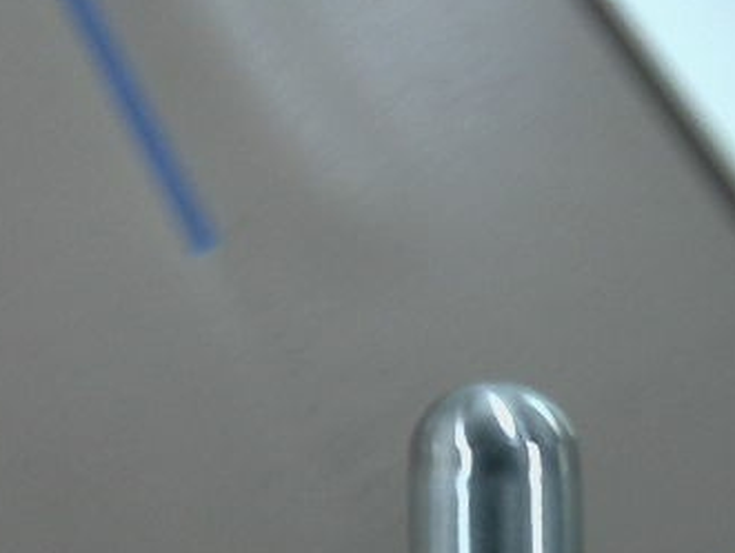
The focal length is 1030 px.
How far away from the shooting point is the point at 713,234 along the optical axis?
0.405 meters

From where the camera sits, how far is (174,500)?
34.2cm

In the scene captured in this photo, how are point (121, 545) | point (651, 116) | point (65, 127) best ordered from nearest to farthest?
point (121, 545) < point (65, 127) < point (651, 116)

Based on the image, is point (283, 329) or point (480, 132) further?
point (480, 132)

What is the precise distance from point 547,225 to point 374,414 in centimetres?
10.4

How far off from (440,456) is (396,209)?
27.3cm

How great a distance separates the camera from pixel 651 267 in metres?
0.397

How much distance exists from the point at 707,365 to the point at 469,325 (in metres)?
0.092

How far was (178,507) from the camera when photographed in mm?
342

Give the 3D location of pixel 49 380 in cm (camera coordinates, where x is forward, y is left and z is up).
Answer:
(35.6, 10.7, -3.5)

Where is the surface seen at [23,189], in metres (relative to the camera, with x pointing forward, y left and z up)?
(0.384, 0.125, 0.031)

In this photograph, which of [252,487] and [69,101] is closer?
[252,487]

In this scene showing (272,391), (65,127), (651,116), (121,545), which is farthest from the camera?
(651,116)

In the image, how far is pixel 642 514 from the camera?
1.165ft

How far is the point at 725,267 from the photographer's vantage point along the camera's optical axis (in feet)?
1.311

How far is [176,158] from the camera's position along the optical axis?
396 mm

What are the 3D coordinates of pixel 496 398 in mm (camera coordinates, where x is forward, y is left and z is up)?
(128, -16, -15)

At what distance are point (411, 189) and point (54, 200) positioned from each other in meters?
0.132

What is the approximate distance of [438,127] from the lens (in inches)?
16.27

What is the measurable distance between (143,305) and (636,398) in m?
0.181

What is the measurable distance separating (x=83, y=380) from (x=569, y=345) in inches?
6.82

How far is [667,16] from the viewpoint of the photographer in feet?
1.460

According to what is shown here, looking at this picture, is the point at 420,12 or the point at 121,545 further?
the point at 420,12
